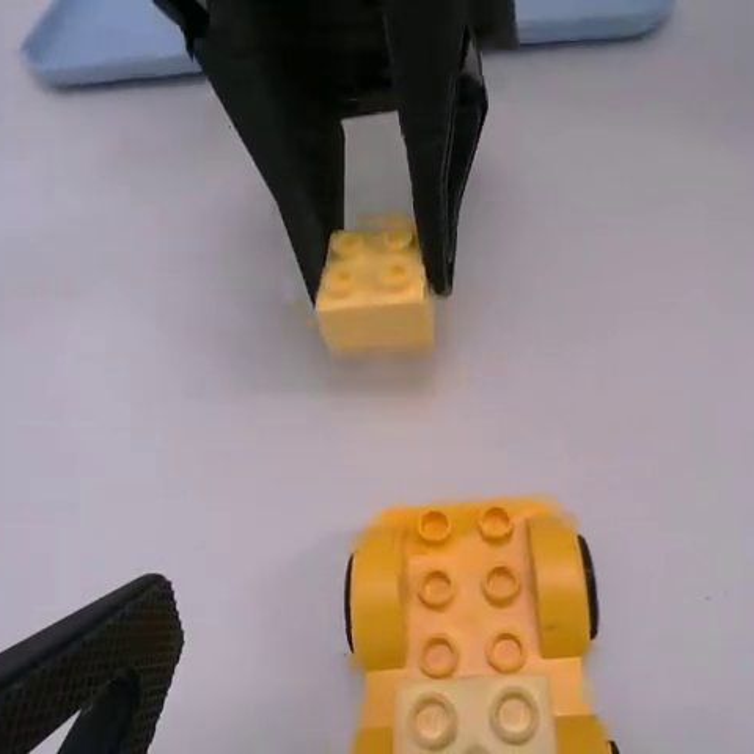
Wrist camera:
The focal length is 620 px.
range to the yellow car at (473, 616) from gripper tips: 6.0 cm
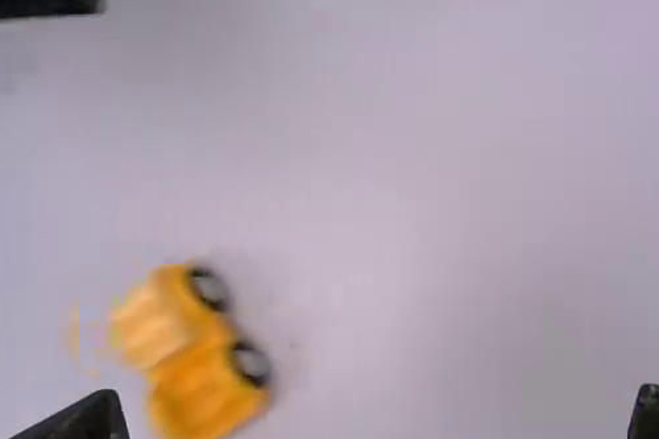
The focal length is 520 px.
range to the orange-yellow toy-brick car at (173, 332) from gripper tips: 20.0 cm
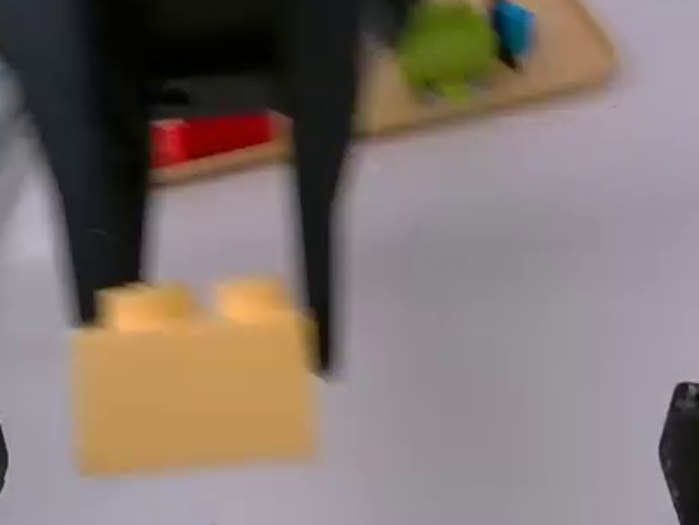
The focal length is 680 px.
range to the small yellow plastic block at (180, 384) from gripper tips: 2.4 cm
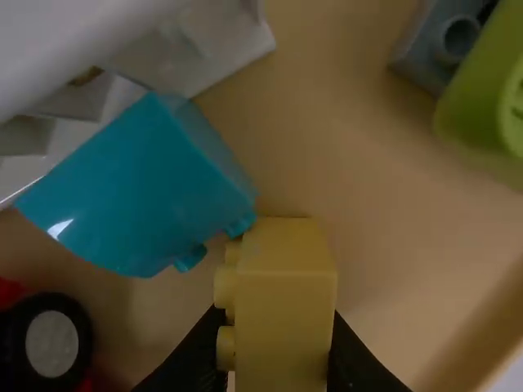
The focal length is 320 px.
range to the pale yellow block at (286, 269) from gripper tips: 4.1 cm
